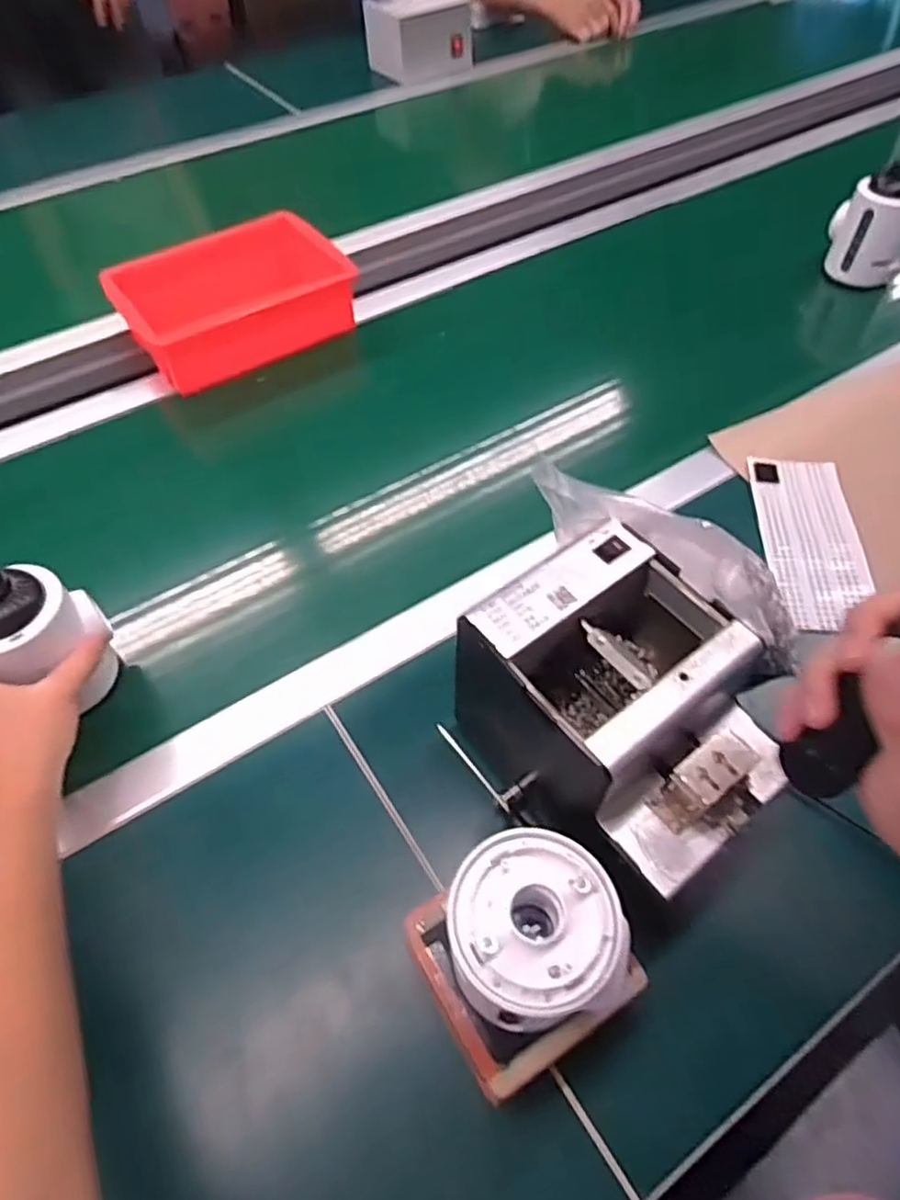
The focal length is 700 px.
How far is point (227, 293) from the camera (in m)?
0.776
